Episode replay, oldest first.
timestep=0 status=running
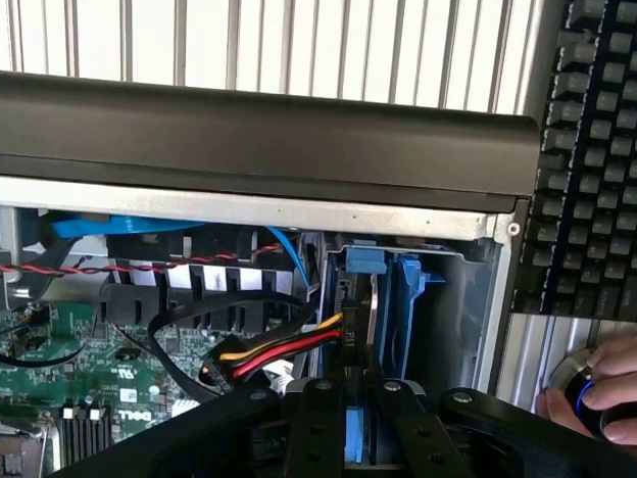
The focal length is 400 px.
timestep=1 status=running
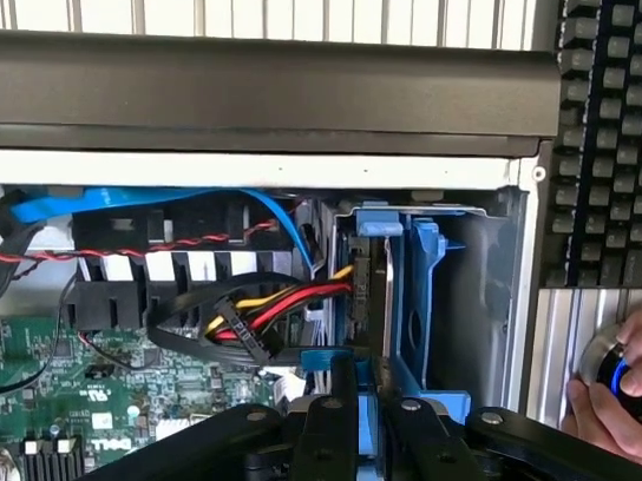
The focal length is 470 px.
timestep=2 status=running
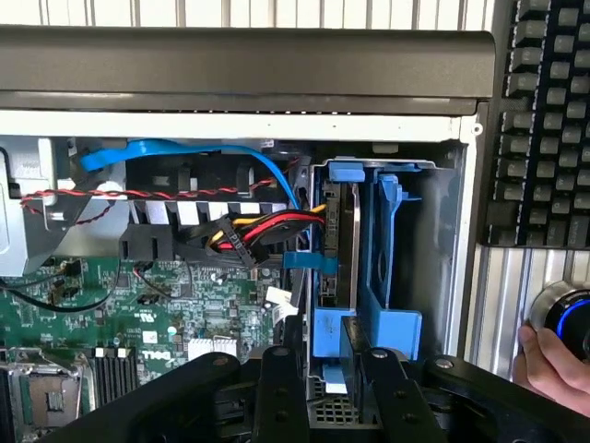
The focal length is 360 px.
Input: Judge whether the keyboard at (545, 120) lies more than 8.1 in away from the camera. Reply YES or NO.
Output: YES
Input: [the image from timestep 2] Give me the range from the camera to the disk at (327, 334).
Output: It's 7.4 in away.
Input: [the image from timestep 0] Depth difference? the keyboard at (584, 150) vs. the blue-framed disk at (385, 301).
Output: 3.0 in more distance.
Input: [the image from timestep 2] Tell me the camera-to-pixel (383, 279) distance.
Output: Somewhere near 8.6 in.
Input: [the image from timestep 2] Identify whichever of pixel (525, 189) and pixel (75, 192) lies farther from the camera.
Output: It's pixel (525, 189).
